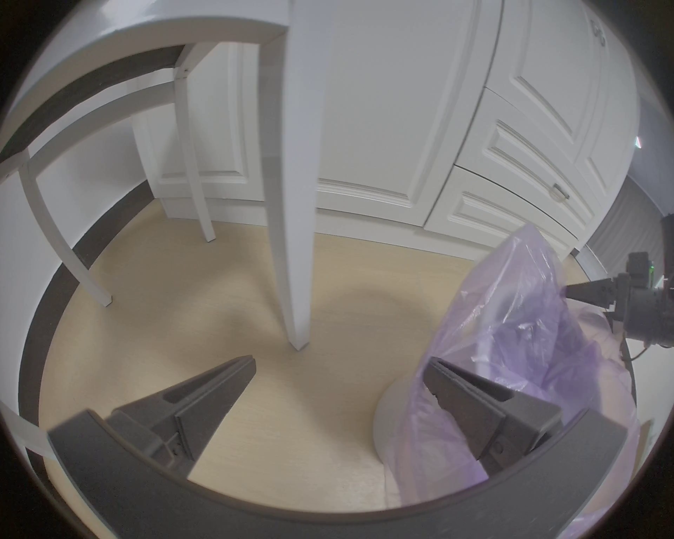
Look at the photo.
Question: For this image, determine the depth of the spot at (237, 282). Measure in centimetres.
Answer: About 35.8 centimetres.

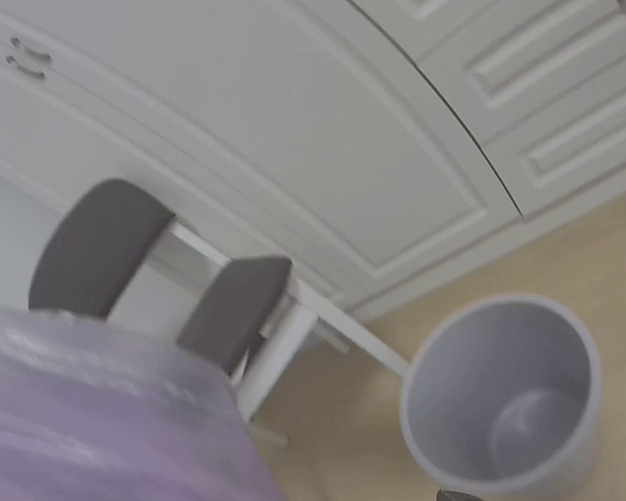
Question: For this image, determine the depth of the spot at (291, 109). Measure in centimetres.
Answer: About 56.9 centimetres.

